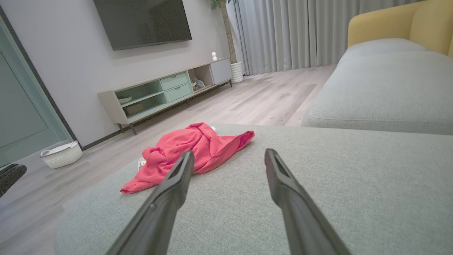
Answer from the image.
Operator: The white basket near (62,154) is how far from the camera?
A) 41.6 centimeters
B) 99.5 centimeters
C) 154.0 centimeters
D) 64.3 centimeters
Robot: C) 154.0 centimeters
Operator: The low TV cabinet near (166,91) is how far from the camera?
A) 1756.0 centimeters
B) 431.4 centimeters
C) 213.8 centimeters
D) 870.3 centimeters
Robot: C) 213.8 centimeters
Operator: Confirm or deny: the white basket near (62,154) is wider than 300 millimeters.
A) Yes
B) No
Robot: B) No
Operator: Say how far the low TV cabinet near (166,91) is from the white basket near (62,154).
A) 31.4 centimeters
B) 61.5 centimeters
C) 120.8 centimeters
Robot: C) 120.8 centimeters
